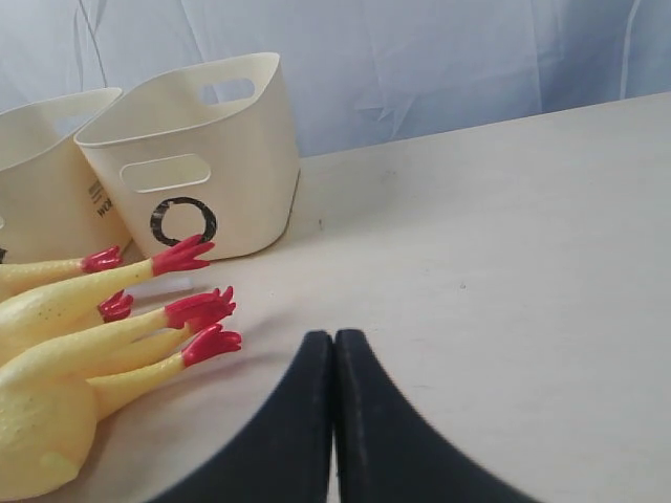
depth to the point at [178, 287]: 491 millimeters
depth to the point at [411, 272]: 434 millimeters
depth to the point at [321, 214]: 550 millimeters
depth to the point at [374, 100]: 785 millimeters
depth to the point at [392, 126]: 806 millimeters
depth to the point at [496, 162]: 562 millimeters
